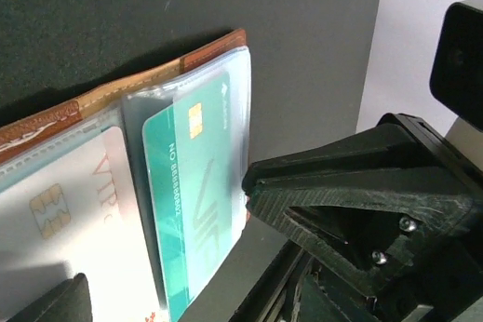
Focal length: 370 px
Q1. Reading across the image the way English is read, which one comes later, the white credit card seen at (x=67, y=221) or the teal card seen at (x=187, y=141)?
A1. the teal card

Q2. Making a two-panel strip of the teal card seen at (x=187, y=141) and the white credit card seen at (x=67, y=221) arranged as they are in the photo, which panel goes on the right, the teal card seen at (x=187, y=141) or the white credit card seen at (x=67, y=221)?
A2. the teal card

